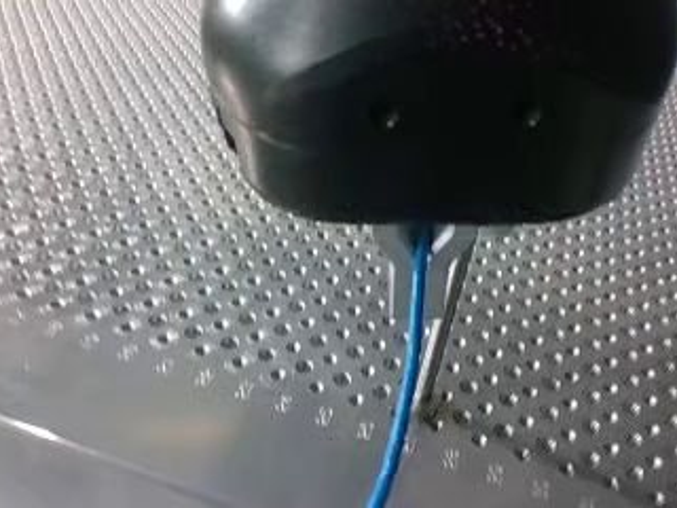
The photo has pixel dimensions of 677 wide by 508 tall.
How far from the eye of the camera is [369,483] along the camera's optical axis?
10.52 inches

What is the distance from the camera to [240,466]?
0.268 metres

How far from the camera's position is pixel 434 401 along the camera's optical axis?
30.4 cm

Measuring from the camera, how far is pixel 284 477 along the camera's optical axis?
0.266 m

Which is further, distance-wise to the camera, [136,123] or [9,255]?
[136,123]

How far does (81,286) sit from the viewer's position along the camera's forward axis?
348 millimetres

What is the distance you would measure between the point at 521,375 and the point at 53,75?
0.454 metres

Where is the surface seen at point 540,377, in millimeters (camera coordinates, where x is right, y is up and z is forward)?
(104, -64, 326)

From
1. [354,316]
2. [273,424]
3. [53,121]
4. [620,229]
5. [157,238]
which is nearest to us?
[273,424]

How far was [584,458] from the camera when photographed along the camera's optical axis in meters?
0.289

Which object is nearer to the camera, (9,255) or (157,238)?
(9,255)

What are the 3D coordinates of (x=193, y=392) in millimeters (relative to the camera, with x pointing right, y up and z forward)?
(-66, -64, 297)

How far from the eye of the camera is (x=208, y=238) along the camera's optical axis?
1.292 feet

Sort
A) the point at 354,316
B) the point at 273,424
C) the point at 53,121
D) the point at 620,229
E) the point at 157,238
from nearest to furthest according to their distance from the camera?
the point at 273,424
the point at 354,316
the point at 157,238
the point at 620,229
the point at 53,121

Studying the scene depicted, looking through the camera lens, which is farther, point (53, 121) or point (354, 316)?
point (53, 121)

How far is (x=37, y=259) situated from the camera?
362mm

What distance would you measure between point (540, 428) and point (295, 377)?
119 mm

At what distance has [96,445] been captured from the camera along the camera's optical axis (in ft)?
0.886

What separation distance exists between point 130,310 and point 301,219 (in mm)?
129

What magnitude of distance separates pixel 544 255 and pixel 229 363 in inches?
8.67

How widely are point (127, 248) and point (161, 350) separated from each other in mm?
86

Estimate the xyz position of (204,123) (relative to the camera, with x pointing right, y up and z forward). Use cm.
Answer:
(-10.5, 10.2, 51.4)

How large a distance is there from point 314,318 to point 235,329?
0.042m
